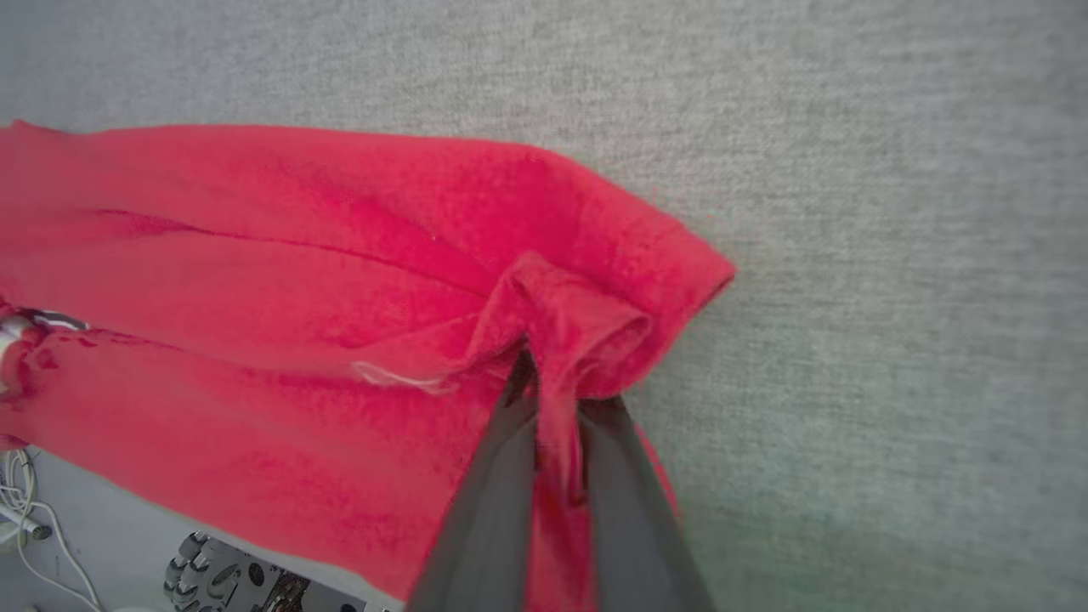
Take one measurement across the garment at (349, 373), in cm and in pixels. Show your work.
Real span ≈ 12.7 cm
Edge pixels: (331, 562), (373, 134)
Span in pixels = √((373 - 331)² + (562 - 134)²) = 430 px
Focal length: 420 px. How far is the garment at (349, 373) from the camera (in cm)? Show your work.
Distance from the camera = focal length × real span / span in pixels = 420 × 12.7 / 430 = 12.4 cm
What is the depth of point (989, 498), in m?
0.074
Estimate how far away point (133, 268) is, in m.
0.143
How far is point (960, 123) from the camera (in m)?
0.069
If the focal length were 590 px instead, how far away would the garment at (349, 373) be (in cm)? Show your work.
Distance from the camera = focal length × real span / span in pixels = 590 × 12.7 / 430 = 17.4 cm
